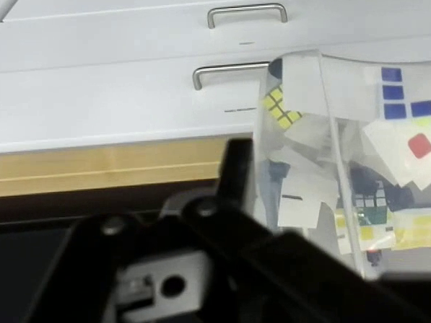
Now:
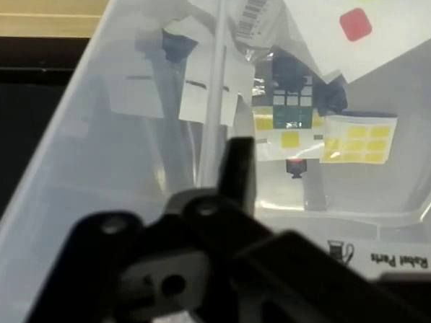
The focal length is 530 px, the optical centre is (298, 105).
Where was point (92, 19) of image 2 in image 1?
[204, 165]
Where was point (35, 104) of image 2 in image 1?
hidden
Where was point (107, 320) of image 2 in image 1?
on the gripper
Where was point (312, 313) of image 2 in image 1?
on the gripper
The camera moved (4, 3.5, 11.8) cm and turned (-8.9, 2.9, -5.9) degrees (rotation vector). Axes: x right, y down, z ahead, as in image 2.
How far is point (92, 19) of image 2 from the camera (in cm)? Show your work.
In image 1: (204, 165)
Lens distortion: small
With the camera's turn undone = (204, 165) rotated by (8.9, -2.9, 5.9) degrees = (175, 71)
Disparity in x = 175 - 92 = 83 px
Pixels from centre = 175 - 298 = -123 px
Depth = (focal length · move right - pixels from centre · move ahead) / disparity = (530 · 4 - (-123) · 11.8) / 83 = (2120 - (-1451.4)) / 83 = 3571.4 / 83 = 43.0 cm
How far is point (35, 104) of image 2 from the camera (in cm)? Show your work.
In image 1: hidden, so can't triangulate
Depth by eye ≈ 40.8 cm
